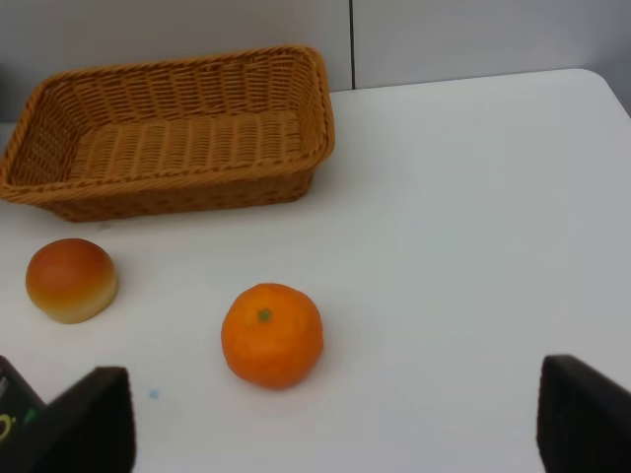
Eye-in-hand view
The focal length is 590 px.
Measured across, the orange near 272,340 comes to 7.0 cm.
